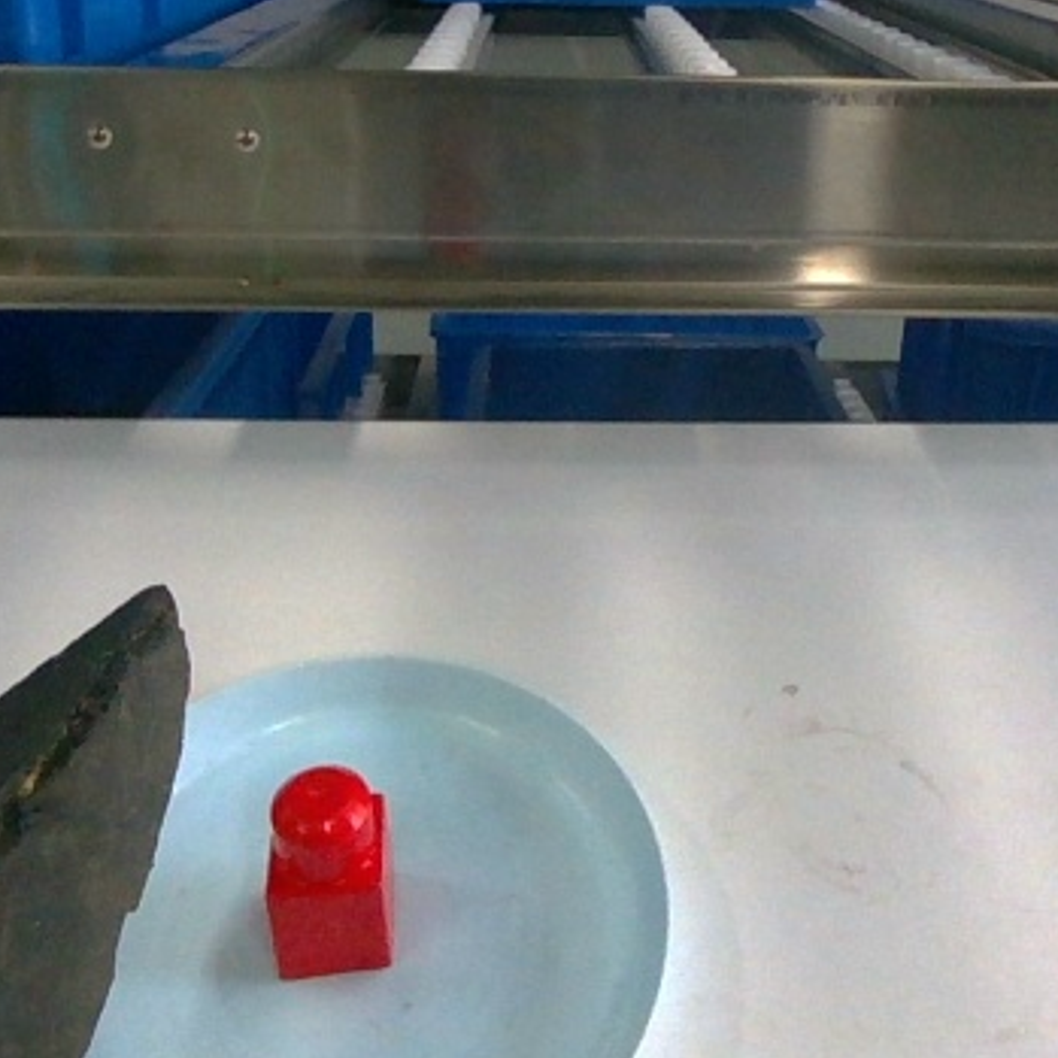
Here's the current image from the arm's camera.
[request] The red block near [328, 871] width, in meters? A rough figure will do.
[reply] 0.03 meters or so.
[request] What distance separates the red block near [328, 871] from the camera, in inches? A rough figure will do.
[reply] Approximately 12 inches.
